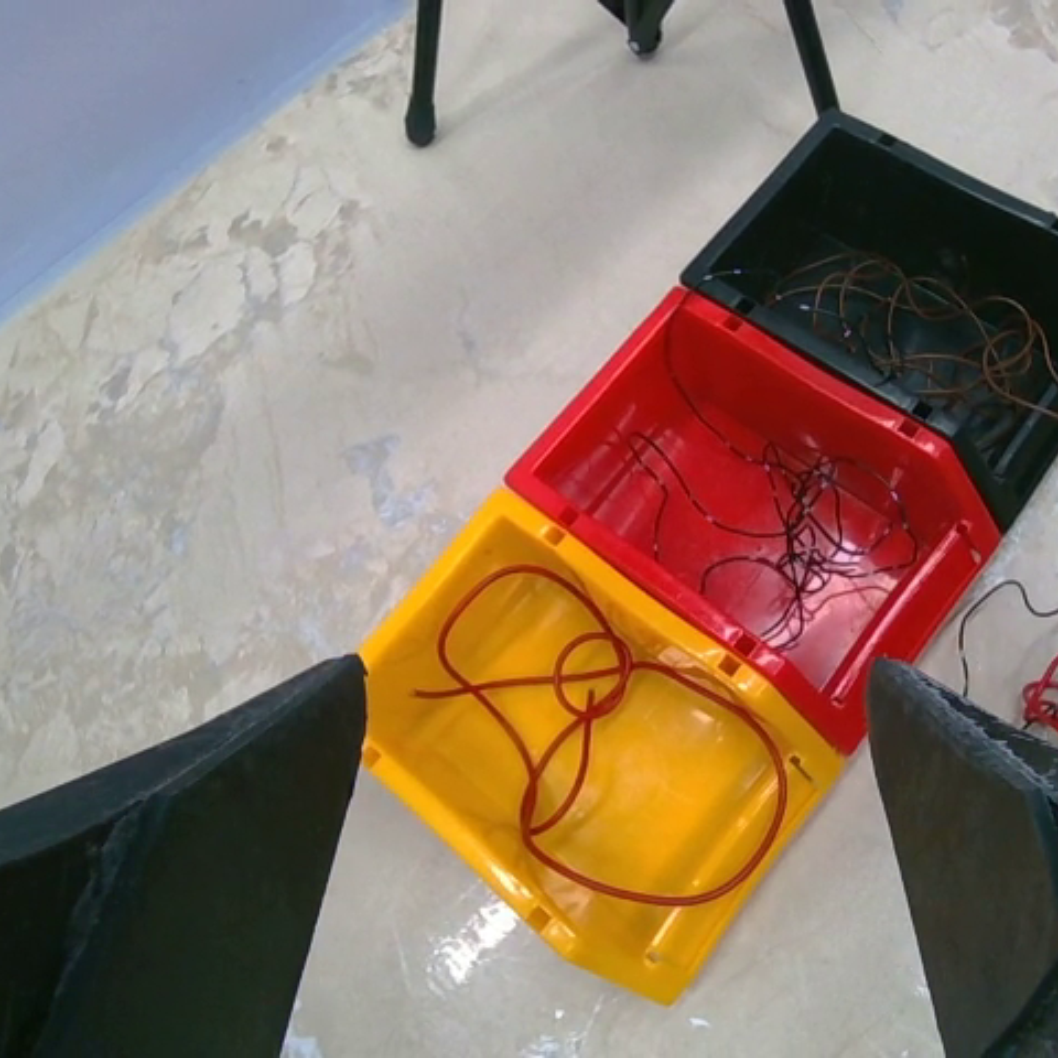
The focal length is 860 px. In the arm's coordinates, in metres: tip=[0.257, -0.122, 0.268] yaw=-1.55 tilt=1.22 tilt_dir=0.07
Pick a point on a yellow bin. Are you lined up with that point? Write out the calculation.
Yellow bin: pixel (673, 810)
Going straight down, the gripper lands at: (710, 799)
Offset right in the picture ≈ -0.016 m
Offset up in the picture ≈ -0.005 m
Picture right, in the arm's axes = (cos(yaw), sin(yaw)) = (cos(-1.55), sin(-1.55)) = (0.021, -1.000)
Picture up, in the arm's axes = (-sin(yaw), cos(yaw)) = (1.000, 0.021)
Move = offset right · picture right + offset up · picture up = -0.016 · (0.021, -1.000) + (-0.005) · (1.000, 0.021) = (-0.005, 0.016) m
New position = tip + move = (0.257, -0.122) + (-0.005, 0.016) = (0.252, -0.106) m
Length of the move = √((-0.005)² + 0.016²) = 0.017 m
Lined up (within 0.02 m)? 0.017 < 0.02, so yes
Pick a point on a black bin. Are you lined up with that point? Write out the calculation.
Black bin: pixel (981, 265)
Going straight down, the gripper lands at: (710, 799)
Offset right in the picture ≈ 0.142 m
Offset up in the picture ≈ 0.244 m
Picture right, in the arm's axes = (cos(yaw), sin(yaw)) = (cos(-1.55), sin(-1.55)) = (0.021, -1.000)
Picture up, in the arm's axes = (-sin(yaw), cos(yaw)) = (1.000, 0.021)
Move = offset right · picture right + offset up · picture up = 0.142 · (0.021, -1.000) + 0.244 · (1.000, 0.021) = (0.247, -0.137) m
New position = tip + move = (0.257, -0.122) + (0.247, -0.137) = (0.504, -0.259) m
Length of the move = √(0.247² + (-0.137)²) = 0.282 m
Lined up (within 0.02 m)? 0.282 ≥ 0.02, so no
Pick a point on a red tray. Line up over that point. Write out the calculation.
Red tray: pixel (706, 406)
Going straight down, the gripper lands at: (710, 799)
Offset right in the picture ≈ 0.003 m
Offset up in the picture ≈ 0.194 m
Picture right, in the arm's axes = (cos(yaw), sin(yaw)) = (cos(-1.55), sin(-1.55)) = (0.021, -1.000)
Picture up, in the arm's axes = (-sin(yaw), cos(yaw)) = (1.000, 0.021)
Move = offset right · picture right + offset up · picture up = 0.003 · (0.021, -1.000) + 0.194 · (1.000, 0.021) = (0.194, 0.001) m
New position = tip + move = (0.257, -0.122) + (0.194, 0.001) = (0.451, -0.121) m
Length of the move = √(0.194² + 0.001²) = 0.194 m
Lined up before moving (within 0.02 m)? 0.194 ≥ 0.02, so no
